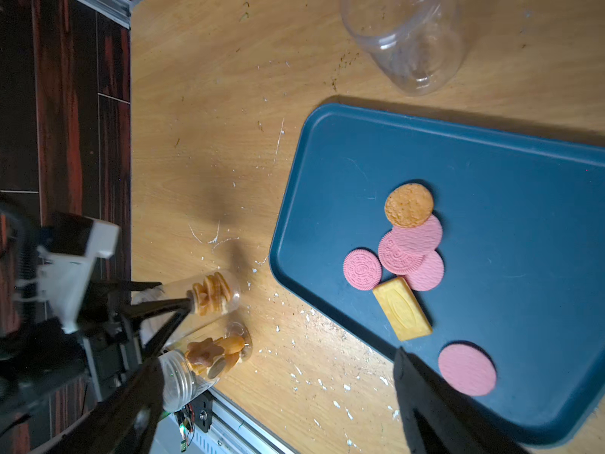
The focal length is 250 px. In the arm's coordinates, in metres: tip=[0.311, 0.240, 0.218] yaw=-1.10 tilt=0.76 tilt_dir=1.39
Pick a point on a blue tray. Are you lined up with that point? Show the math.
Blue tray: pixel (535, 212)
Going straight down, the gripper lands at: (397, 275)
Offset right in the picture ≈ 0.096 m
Offset up in the picture ≈ 0.059 m
Picture right, in the arm's axes = (cos(yaw), sin(yaw)) = (cos(-1.10), sin(-1.10)) = (0.454, -0.891)
Picture up, in the arm's axes = (-sin(yaw), cos(yaw)) = (0.891, 0.454)
Move = offset right × picture right + offset up × picture up = 0.096 × (0.454, -0.891) + 0.059 × (0.891, 0.454) = (0.096, -0.059) m
New position = tip + move = (0.311, 0.240) + (0.096, -0.059) = (0.407, 0.181) m
Distance to move = √(0.096² + (-0.059)²) = 0.113 m
Lined up (within 0.02 m)? 0.113 ≥ 0.02, so no
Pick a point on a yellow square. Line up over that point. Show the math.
Yellow square: pixel (396, 300)
Going straight down, the gripper lands at: (397, 275)
Offset right in the picture ≈ -0.001 m
Offset up in the picture ≈ -0.024 m
Picture right, in the arm's axes = (cos(yaw), sin(yaw)) = (cos(-1.10), sin(-1.10)) = (0.454, -0.891)
Picture up, in the arm's axes = (-sin(yaw), cos(yaw)) = (0.891, 0.454)
Move = offset right × picture right + offset up × picture up = -0.001 × (0.454, -0.891) + (-0.024) × (0.891, 0.454) = (-0.022, -0.010) m
New position = tip + move = (0.311, 0.240) + (-0.022, -0.010) = (0.289, 0.230) m
Distance to move = √((-0.022)² + (-0.010)²) = 0.024 m
Lined up before moving (within 0.02 m)? 0.024 ≥ 0.02, so no
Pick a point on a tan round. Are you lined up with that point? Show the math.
Tan round: pixel (409, 204)
Going straight down, the gripper lands at: (397, 275)
Offset right in the picture ≈ 0.009 m
Offset up in the picture ≈ 0.065 m
Picture right, in the arm's axes = (cos(yaw), sin(yaw)) = (cos(-1.10), sin(-1.10)) = (0.454, -0.891)
Picture up, in the arm's axes = (-sin(yaw), cos(yaw)) = (0.891, 0.454)
Move = offset right × picture right + offset up × picture up = 0.009 × (0.454, -0.891) + 0.065 × (0.891, 0.454) = (0.062, 0.021) m
New position = tip + move = (0.311, 0.240) + (0.062, 0.021) = (0.373, 0.261) m
Distance to move = √(0.062² + 0.021²) = 0.065 m
Lined up (within 0.02 m)? 0.065 ≥ 0.02, so no
